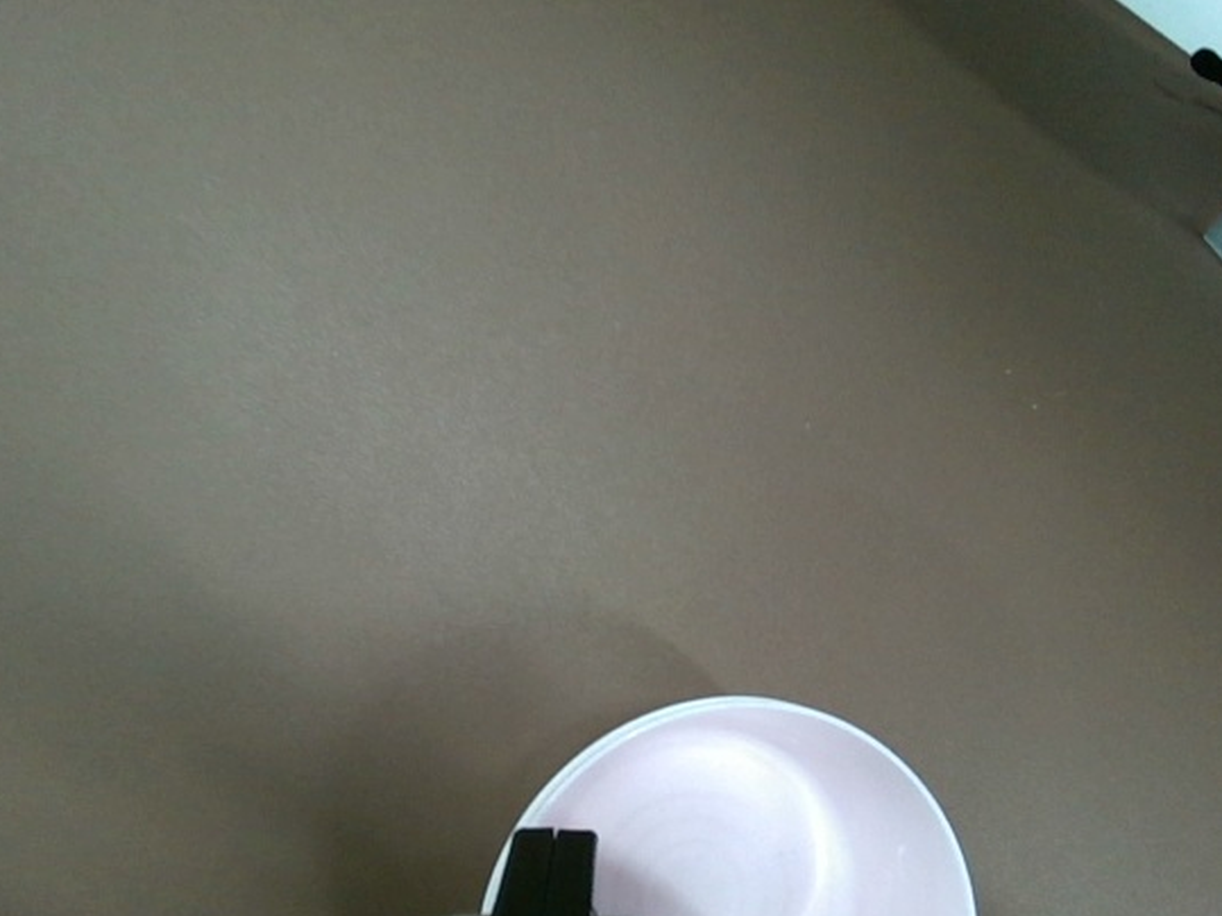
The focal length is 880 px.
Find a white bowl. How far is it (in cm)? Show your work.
Pixel: (760, 824)
Endpoints: (553, 780), (972, 912)
Span in pixels = √((972 − 553)² + (912 − 780)²) = 439 px
Physical span ≈ 11.1 cm
Distance from the camera = focal length × physical span ÷ span in pixels = 880 × 11.1 ÷ 439 = 22.3 cm
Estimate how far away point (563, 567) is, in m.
0.25
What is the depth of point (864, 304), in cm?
26.5
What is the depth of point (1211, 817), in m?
0.28
